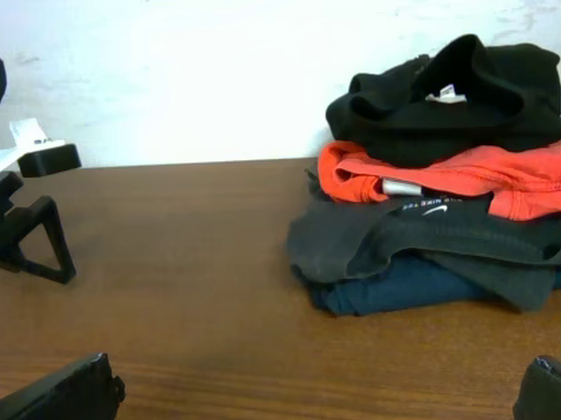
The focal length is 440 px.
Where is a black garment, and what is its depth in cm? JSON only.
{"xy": [412, 131], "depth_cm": 34.0}
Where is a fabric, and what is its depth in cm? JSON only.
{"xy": [416, 284], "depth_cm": 33.3}
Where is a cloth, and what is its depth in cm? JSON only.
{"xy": [546, 179], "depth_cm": 31.2}
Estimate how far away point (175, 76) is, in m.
0.607
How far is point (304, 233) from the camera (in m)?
0.351
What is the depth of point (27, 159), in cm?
38.1
